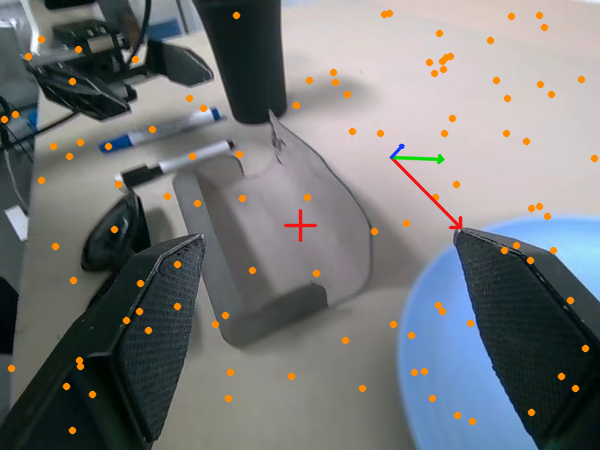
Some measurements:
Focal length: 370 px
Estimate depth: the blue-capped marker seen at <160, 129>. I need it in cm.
Looking through the camera, the blue-capped marker seen at <160, 129> is about 40.3 cm away.
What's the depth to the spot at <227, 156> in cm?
The spot at <227, 156> sits 33.4 cm from the camera.
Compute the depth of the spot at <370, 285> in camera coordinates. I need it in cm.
In this image, the depth of the spot at <370, 285> is roughly 22.1 cm.
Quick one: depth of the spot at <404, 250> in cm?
Relative to the camera, the spot at <404, 250> sits at a depth of 23.9 cm.
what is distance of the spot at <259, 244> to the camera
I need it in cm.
The camera's distance to the spot at <259, 244> comes out to 26.1 cm.
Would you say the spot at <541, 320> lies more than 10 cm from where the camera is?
No.
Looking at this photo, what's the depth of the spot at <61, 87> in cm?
In this image, the depth of the spot at <61, 87> is roughly 25.6 cm.
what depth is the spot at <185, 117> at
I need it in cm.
The camera's distance to the spot at <185, 117> comes out to 41.8 cm.
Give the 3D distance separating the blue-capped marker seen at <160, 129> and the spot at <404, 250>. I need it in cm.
The estimated distance from the spot at <404, 250> to the blue-capped marker seen at <160, 129> is 29.8 cm.
